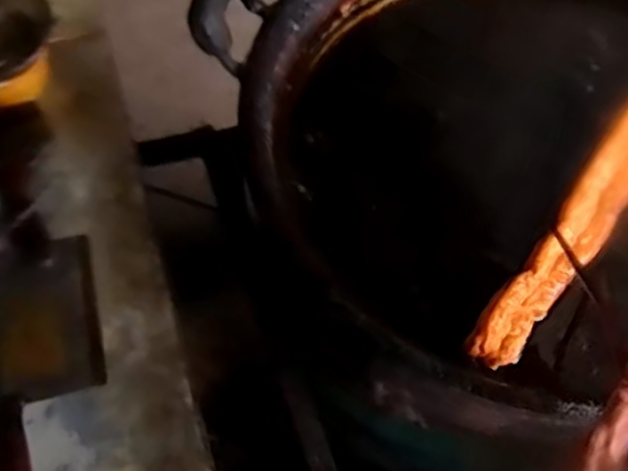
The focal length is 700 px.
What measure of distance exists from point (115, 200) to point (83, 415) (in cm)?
24.1

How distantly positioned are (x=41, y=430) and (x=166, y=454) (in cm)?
12.7

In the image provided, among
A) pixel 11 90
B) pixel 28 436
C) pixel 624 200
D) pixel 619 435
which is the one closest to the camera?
pixel 619 435

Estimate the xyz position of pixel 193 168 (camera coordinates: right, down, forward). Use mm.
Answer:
(-193, -106, 1102)

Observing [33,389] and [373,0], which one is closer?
[33,389]

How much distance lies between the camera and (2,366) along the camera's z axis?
66.6cm

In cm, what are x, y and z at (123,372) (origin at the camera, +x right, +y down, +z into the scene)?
(-18.8, 13.5, 66.9)

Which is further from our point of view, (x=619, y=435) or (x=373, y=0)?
(x=373, y=0)

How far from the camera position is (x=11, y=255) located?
751 mm

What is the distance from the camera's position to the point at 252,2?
0.77 meters

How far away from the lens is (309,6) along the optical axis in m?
0.81

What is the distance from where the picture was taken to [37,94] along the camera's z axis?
0.84 meters

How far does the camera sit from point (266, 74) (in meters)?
0.74

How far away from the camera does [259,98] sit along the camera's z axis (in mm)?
722

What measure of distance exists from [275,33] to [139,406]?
1.368ft

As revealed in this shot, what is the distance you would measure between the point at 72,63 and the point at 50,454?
0.47 meters

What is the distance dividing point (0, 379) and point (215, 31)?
402mm

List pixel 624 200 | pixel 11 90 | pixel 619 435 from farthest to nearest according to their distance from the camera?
pixel 11 90 > pixel 624 200 > pixel 619 435

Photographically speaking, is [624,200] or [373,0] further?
[373,0]

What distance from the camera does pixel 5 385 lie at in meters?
0.65

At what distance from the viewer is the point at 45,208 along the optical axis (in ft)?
2.57

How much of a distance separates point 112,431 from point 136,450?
3.0 cm

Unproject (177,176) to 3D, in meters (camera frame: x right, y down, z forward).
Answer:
(-0.219, -0.093, 1.103)
